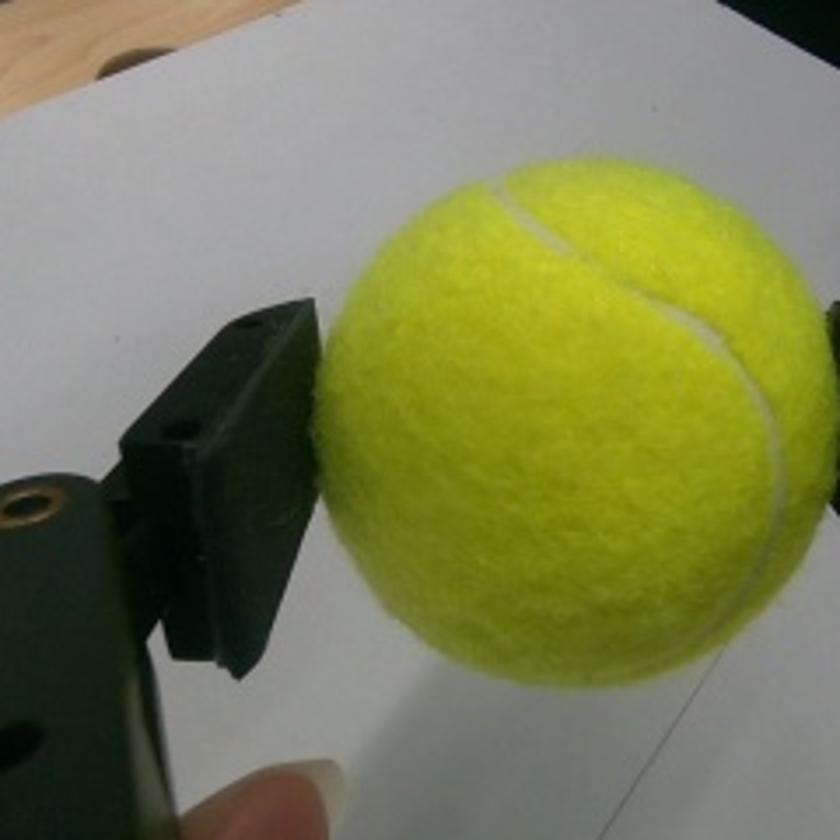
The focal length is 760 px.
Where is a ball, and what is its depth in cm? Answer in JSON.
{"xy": [582, 421], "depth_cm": 8.2}
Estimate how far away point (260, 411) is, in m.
0.09
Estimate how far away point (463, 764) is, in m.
0.17
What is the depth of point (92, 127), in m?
0.28
